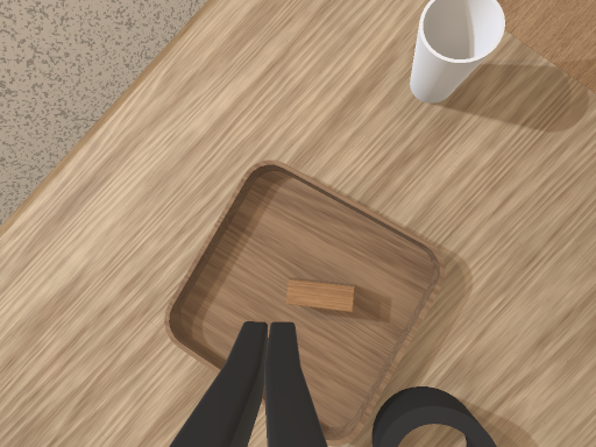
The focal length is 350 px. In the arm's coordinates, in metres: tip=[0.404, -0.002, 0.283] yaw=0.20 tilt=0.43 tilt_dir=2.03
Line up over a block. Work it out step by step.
Block: at (320, 295)
Spot straight below the gripper: (318, 287)
Offset right in the image ≈ 0.003 m
Offset up in the image ≈ -0.007 m
Image right, in the arm's axes = (cos(yaw), sin(yaw)) = (cos(0.20), sin(0.20)) = (0.980, 0.199)
Image up, in the arm's axes = (-sin(yaw), cos(yaw)) = (-0.199, 0.980)
Move = offset right * image right + offset up * image up = 0.003 * (0.980, 0.199) + (-0.007) * (-0.199, 0.980) = (0.004, -0.006) m
New position = tip + move = (0.404, -0.002) + (0.004, -0.006) = (0.408, -0.008) m
Distance to move = sqrt(0.004^2 + (-0.006)^2) = 0.007 m
Already lined up (within 0.02 m)? 0.007 < 0.02, so yes
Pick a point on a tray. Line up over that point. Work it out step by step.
Tray: at (309, 246)
Spot straight below the gripper: (318, 287)
Offset right in the image ≈ -0.013 m
Offset up in the image ≈ 0.041 m
Image right, in the arm's axes = (cos(yaw), sin(yaw)) = (cos(0.20), sin(0.20)) = (0.980, 0.199)
Image up, in the arm's axes = (-sin(yaw), cos(yaw)) = (-0.199, 0.980)
Move = offset right * image right + offset up * image up = -0.013 * (0.980, 0.199) + 0.041 * (-0.199, 0.980) = (-0.021, 0.038) m
New position = tip + move = (0.404, -0.002) + (-0.021, 0.038) = (0.383, 0.036) m
Distance to move = sqrt((-0.021)^2 + 0.038^2) = 0.043 m
Already lined up (within 0.02 m)? 0.043 >= 0.02, so no
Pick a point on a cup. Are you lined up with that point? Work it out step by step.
Cup: at (454, 40)
Spot straight below the gripper: (318, 287)
Offset right in the image ≈ 0.133 m
Offset up in the image ≈ 0.243 m
Image right, in the arm's axes = (cos(yaw), sin(yaw)) = (cos(0.20), sin(0.20)) = (0.980, 0.199)
Image up, in the arm's axes = (-sin(yaw), cos(yaw)) = (-0.199, 0.980)
Move = offset right * image right + offset up * image up = 0.133 * (0.980, 0.199) + 0.243 * (-0.199, 0.980) = (0.082, 0.265) m
New position = tip + move = (0.404, -0.002) + (0.082, 0.265) = (0.486, 0.263) m
Distance to move = sqrt(0.082^2 + 0.265^2) = 0.277 m
Lined up (within 0.02 m)? 0.277 >= 0.02, so no
